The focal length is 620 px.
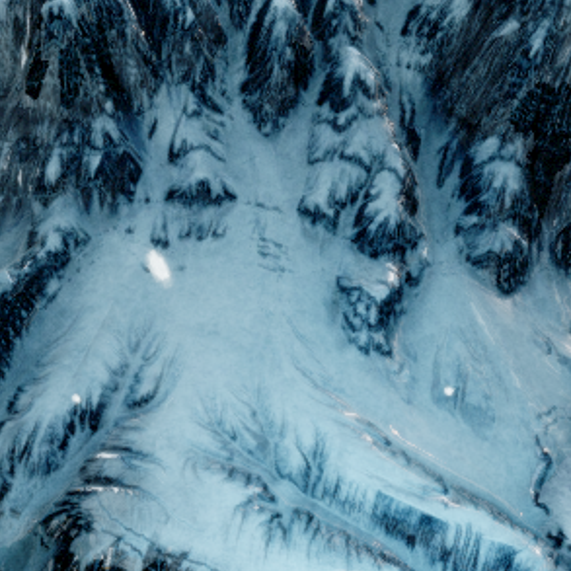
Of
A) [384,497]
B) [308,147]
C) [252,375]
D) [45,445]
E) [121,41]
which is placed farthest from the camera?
[308,147]

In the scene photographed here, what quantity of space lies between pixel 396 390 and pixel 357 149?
7.16ft

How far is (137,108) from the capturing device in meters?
5.34

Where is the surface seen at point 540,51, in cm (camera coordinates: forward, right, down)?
(591, 217, -204)

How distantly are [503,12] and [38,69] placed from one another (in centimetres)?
420

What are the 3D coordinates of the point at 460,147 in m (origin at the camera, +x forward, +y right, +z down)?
(6.29, 1.61, -1.31)

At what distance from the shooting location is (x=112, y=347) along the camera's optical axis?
4611mm

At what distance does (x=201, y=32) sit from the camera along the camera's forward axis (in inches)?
221

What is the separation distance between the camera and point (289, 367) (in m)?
4.88

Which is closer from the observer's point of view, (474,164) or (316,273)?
(316,273)

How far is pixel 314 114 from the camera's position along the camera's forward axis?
5.96 m

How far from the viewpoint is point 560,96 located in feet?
20.3

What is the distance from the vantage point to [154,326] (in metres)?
4.84

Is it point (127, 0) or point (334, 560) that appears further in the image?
point (127, 0)

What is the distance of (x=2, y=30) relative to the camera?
4773 mm

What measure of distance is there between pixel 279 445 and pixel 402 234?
2.26 metres

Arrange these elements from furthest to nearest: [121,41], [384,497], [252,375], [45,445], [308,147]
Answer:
[308,147] > [121,41] > [252,375] > [384,497] > [45,445]

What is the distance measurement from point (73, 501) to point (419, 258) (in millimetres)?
3653

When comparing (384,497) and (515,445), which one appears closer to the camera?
(384,497)

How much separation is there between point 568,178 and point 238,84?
3.33m

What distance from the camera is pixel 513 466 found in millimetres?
5327

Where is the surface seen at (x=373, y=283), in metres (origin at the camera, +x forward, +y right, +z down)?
(5.40, 0.69, -0.01)

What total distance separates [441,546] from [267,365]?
1.72 metres
